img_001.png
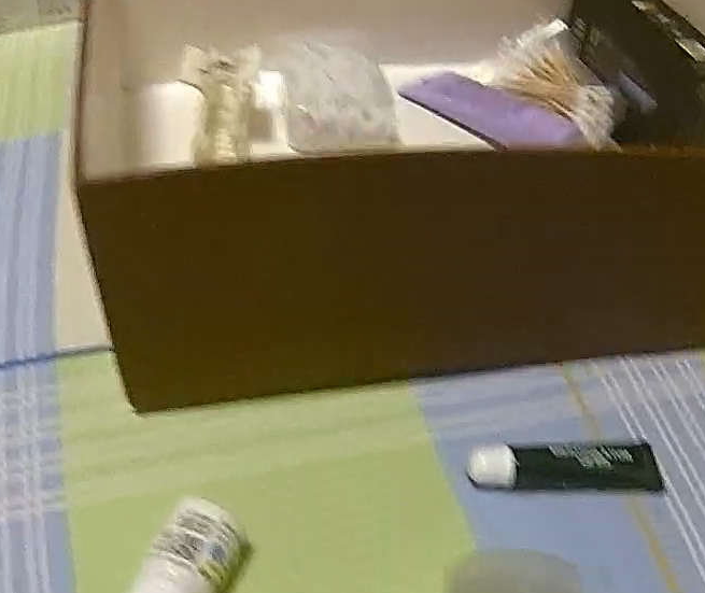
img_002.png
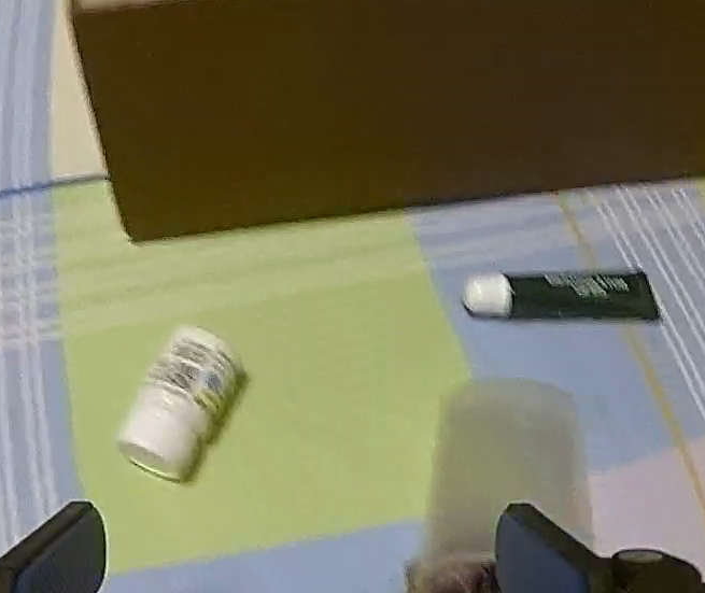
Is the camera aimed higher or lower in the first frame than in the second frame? higher
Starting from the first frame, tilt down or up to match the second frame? down
